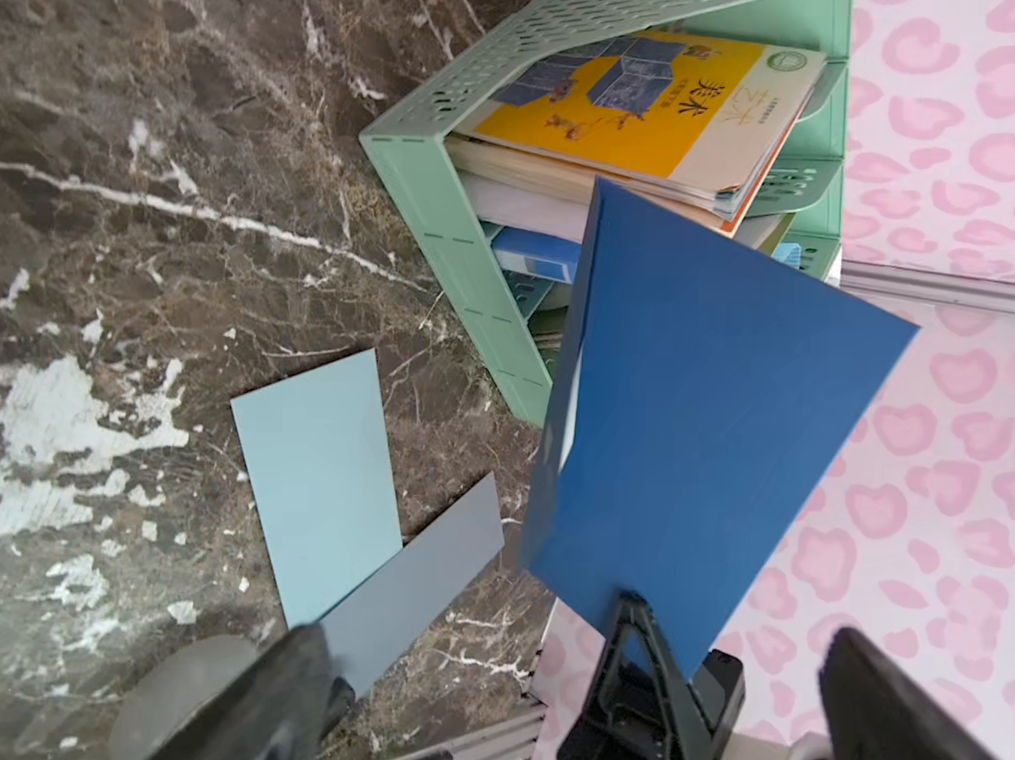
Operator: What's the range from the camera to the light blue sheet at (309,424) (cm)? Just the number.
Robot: 41.9
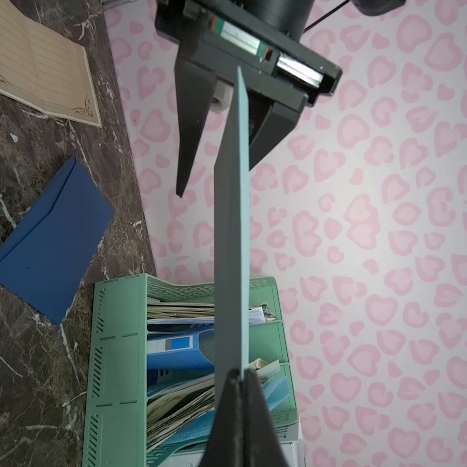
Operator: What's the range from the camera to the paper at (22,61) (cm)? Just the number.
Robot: 35.4
